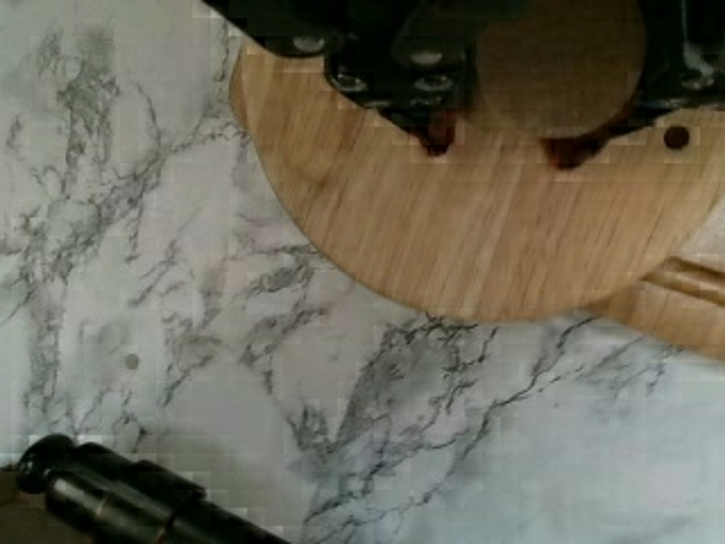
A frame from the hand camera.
From where this photo was taken, how far away is the point at [331, 379]? Round it. Answer in a sentence. It's roughly 10 inches from the lens.
I want to know how far the point at [454, 400] is from the camera. Round it. Tell me briefly. 10 inches, roughly.
The point at [399, 359] and the point at [633, 341]: distance? Round it. Answer in a sentence. I get 3 inches.
what is distance between the point at [454, 400] and the point at [678, 481]
Round it. Tell me briefly. 3 inches
Straight-line distance, the point at [664, 384] to the point at [236, 289]? Round it. Answer in a sentence. That's roughly 6 inches.
checking depth order, the point at [236, 289] or the point at [633, 341] nearer the camera? Answer in a sentence. It's the point at [633, 341].
How far does the point at [678, 481] lie from the point of view of this shot? Round it. Tell me briefly. 9 inches from the camera.
Estimate the camera's range to the point at [664, 384]. Round it. Tell me briefly. Approximately 9 inches.
